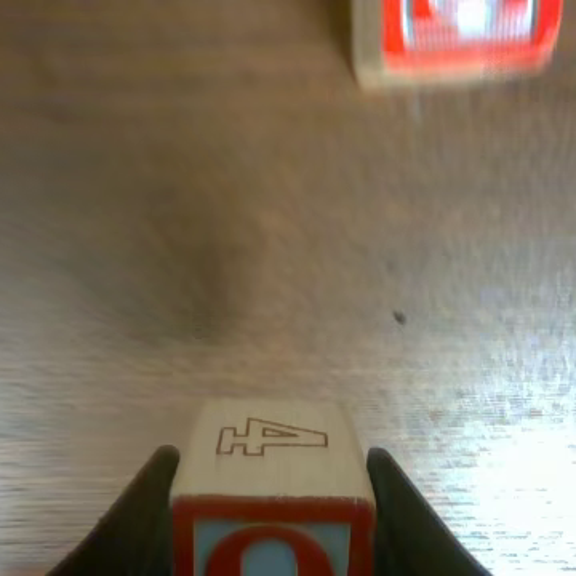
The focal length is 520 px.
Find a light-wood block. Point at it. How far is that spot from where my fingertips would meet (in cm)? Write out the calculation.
Where the fingertips would meet: pixel (269, 476), depth ≈ 9.5 cm
Light-wood block: pixel (272, 501), depth ≈ 6.6 cm
Forward = object depth - fingertip depth = 6.6 - 9.5 = -2.9 cm
Right of the fingertips ≈ 0.0 cm
Down from the fingertips ≈ -0.7 cm
Distance = √(forward² + right² + down²) = √((-2.9)² + 0.0² + (-0.7)²) = 3.0 cm
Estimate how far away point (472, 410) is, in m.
0.133
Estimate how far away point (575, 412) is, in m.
0.134
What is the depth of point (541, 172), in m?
0.116
